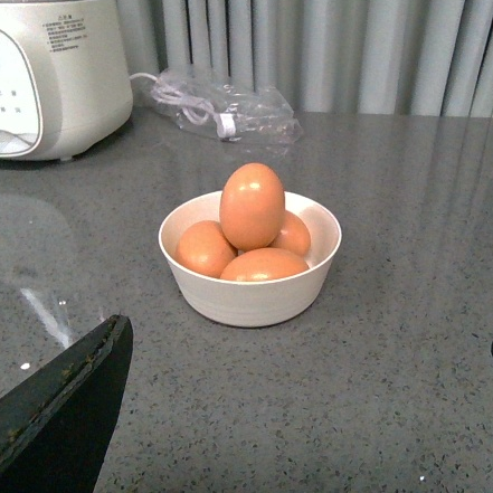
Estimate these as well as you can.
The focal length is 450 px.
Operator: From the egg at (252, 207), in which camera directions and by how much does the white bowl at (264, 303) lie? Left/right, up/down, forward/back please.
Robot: Right: 0.008m; down: 0.056m; back: 0.016m
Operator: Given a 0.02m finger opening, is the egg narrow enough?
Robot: No
